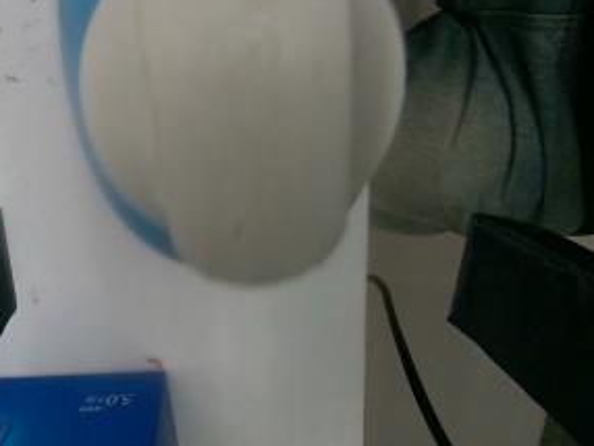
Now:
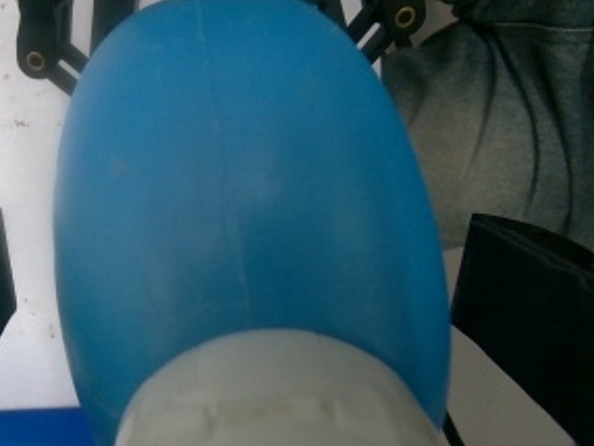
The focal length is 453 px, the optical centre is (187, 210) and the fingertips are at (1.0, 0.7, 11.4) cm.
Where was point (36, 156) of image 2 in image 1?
[26, 114]
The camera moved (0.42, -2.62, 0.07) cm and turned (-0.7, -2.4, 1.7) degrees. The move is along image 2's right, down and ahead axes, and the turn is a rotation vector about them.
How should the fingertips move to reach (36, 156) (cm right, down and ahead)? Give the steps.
Same point in image 1: (26, 114)
Lens distortion: small
With the camera's turn undone = (26, 114) rotated by (0.7, 2.4, -1.7) degrees = (44, 114)
Parallax in y = 114 − 156 = -42 px
Pixels from centre = 114 − 210 = -96 px
Depth = (focal length × move down − pixels from centre × move ahead) ÷ parallax = (453 × (-2.62) − (-96) × 0.07) ÷ (-42) = (-1186.86 − (-6.72)) ÷ (-42) = -1180.14 ÷ (-42) = 28.1 cm
Right of the camera = (x − centre x) × depth ÷ focal length = (36 − 187) × 28.1 ÷ 453 = -9.4 cm
Down from the camera = (y − centre y) × depth ÷ focal length = (156 − 210) × 28.1 ÷ 453 = -3.3 cm
Offset = (right, down, depth) − fingertips = (-9.4, -3.3, 28.1) − (1.0, 0.7, 11.4) = (-10.4, -4.0, 16.7) cm
Between the fingers? no
